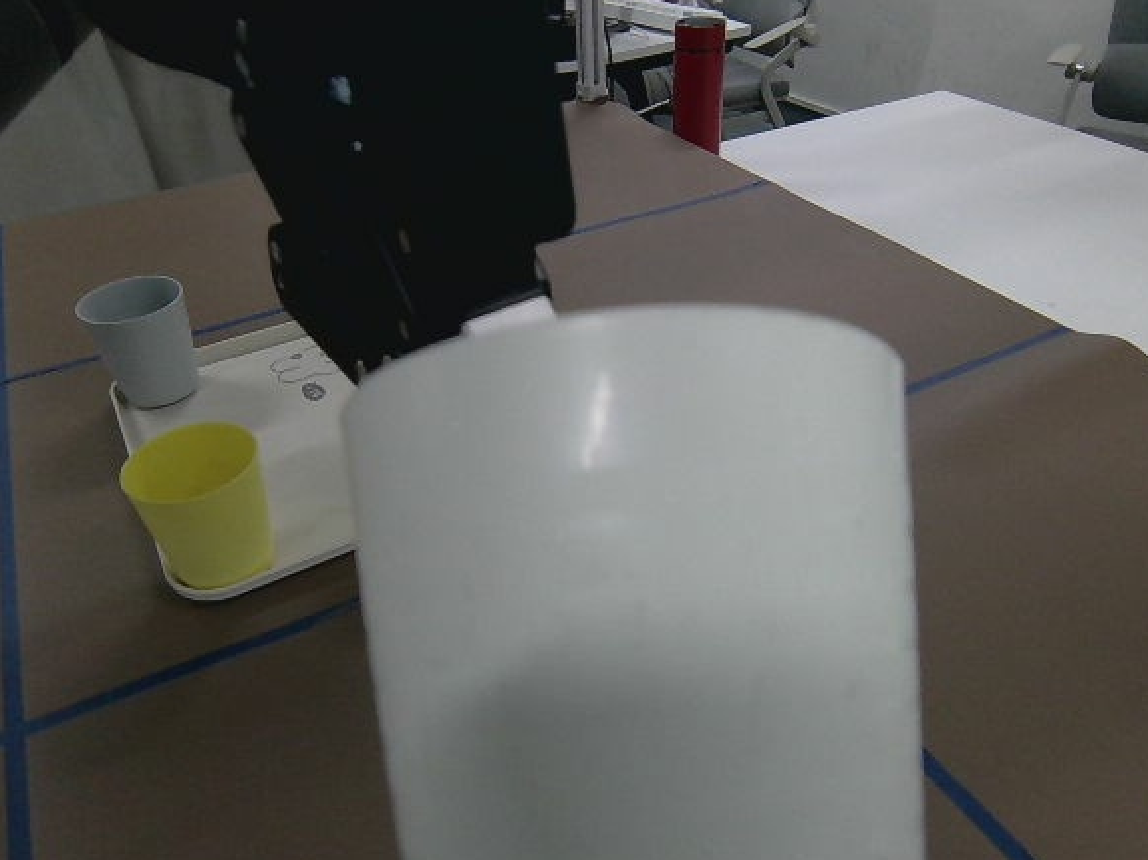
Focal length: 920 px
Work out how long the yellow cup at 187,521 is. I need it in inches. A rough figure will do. Best guess, 4 in.
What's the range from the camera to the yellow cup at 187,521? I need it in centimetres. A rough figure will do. Estimated at 51 cm.
